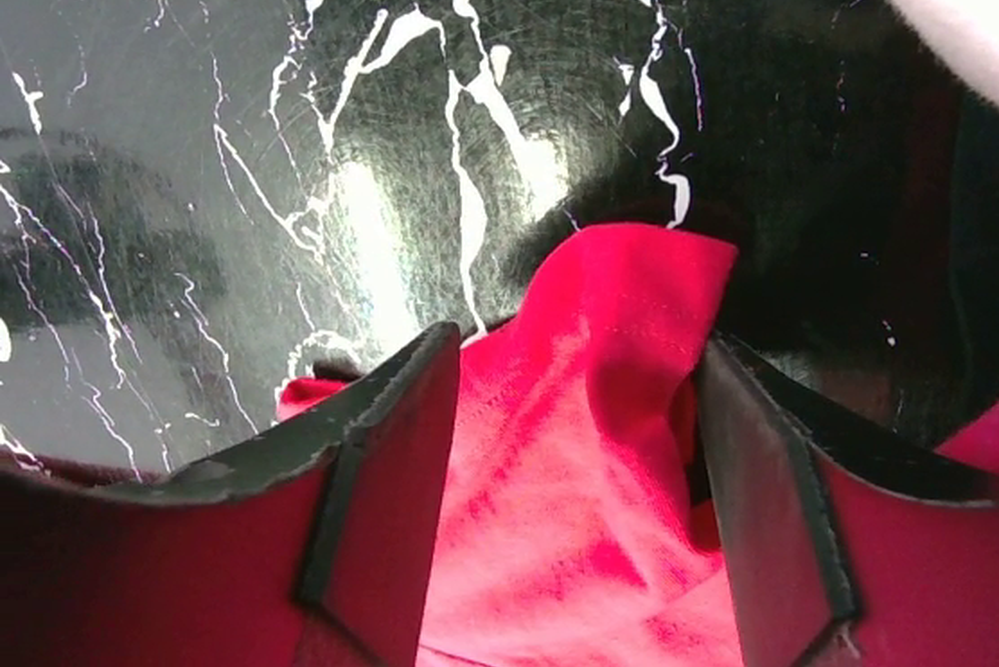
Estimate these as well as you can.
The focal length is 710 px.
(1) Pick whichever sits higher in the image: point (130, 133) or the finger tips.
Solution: Point (130, 133)
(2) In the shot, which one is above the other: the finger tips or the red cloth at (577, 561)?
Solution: The finger tips
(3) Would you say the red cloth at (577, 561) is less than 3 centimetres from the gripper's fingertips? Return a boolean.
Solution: False
